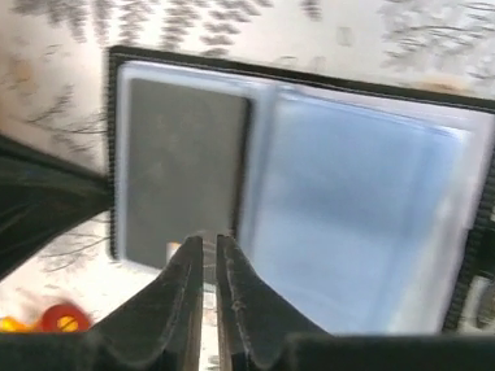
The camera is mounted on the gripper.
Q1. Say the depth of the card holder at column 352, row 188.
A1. Roughly 185 mm.

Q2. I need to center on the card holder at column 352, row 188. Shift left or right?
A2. Right.

